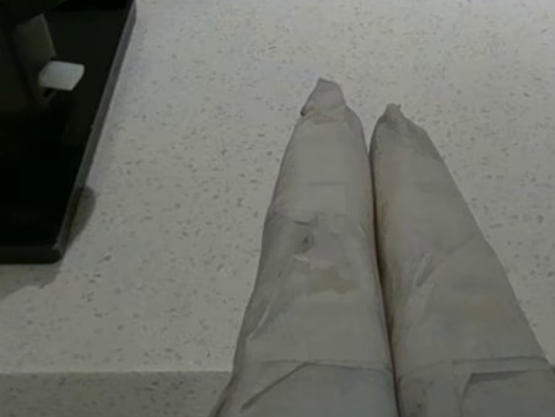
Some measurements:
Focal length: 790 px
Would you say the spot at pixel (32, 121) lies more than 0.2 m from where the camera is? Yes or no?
Yes
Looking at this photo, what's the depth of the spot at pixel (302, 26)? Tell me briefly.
Roughly 0.521 m from the viewpoint.
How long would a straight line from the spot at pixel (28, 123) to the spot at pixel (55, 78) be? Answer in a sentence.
It comes to 0.029 m.
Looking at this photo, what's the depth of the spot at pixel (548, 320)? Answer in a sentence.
It's about 0.348 m away.
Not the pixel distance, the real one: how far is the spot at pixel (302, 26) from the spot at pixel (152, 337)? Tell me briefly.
~0.254 m
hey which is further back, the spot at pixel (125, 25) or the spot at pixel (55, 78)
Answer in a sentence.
I think the spot at pixel (125, 25).
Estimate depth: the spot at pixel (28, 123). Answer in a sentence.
The camera is 0.427 m from the spot at pixel (28, 123).
